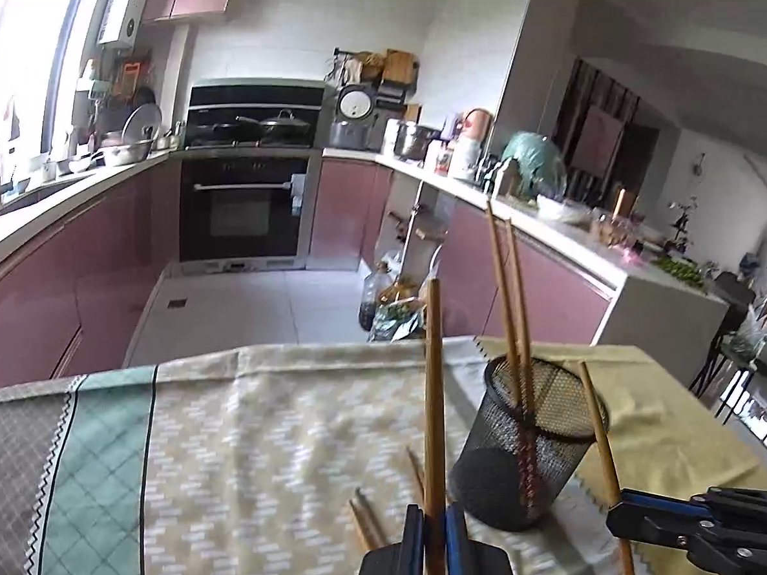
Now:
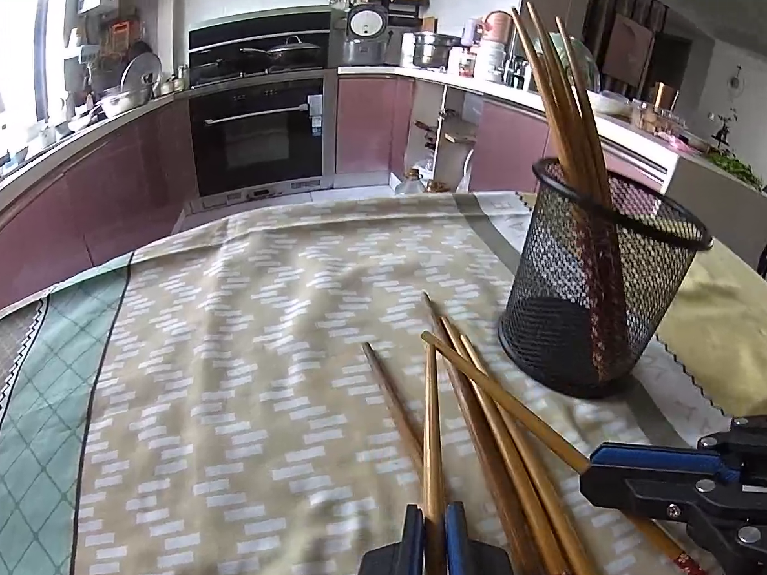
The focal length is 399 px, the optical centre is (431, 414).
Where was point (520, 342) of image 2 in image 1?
[468, 487]
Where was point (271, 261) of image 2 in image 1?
[277, 403]
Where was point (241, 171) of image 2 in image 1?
[221, 241]
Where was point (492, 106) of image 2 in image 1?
[462, 208]
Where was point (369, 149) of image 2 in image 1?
[343, 234]
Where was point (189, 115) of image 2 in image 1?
[181, 177]
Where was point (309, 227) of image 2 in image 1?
[306, 371]
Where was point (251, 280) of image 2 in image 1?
[263, 420]
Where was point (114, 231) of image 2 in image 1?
[102, 283]
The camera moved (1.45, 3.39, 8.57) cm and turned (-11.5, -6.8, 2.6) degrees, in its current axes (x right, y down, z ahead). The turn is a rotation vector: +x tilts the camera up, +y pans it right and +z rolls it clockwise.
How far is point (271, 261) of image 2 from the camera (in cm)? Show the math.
In image 1: (277, 403)
Lens distortion: too large to triangulate
Estimated depth ≈ 23.8 cm
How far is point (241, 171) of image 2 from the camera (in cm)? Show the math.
In image 1: (221, 241)
Lens distortion: too large to triangulate
Estimated depth ≈ 177.5 cm
